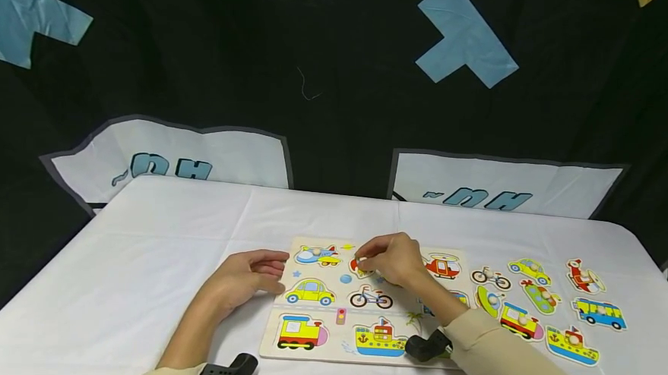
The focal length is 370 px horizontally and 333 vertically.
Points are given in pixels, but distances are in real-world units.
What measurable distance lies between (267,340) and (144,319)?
165 millimetres

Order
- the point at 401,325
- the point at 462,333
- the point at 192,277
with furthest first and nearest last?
the point at 192,277, the point at 401,325, the point at 462,333

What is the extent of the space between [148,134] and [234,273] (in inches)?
14.72

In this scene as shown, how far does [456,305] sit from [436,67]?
36.5 centimetres

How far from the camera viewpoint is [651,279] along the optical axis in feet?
1.882

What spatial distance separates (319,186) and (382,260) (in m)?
0.267

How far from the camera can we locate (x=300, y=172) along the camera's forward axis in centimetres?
71.5

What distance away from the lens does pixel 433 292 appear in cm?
45.1

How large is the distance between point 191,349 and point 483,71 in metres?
0.535

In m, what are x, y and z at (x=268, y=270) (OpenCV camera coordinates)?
(-0.097, 0.141, 0.581)

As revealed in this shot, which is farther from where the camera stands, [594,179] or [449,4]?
[594,179]

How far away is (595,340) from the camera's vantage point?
0.487 meters

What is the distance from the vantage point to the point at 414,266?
1.601 ft

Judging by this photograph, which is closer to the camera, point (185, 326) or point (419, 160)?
point (185, 326)

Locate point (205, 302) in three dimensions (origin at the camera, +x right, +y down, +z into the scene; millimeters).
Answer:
(-147, 150, 452)

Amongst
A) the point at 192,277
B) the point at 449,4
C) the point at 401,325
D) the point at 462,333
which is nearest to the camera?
the point at 462,333

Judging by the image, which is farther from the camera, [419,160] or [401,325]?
[419,160]

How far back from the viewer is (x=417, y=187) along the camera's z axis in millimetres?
705

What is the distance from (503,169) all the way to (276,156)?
416 millimetres

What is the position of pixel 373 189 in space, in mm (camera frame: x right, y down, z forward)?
(79, 4, 719)

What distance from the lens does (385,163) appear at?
0.658 meters

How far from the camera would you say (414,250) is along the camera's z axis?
1.711 ft

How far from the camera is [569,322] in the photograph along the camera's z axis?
512 millimetres
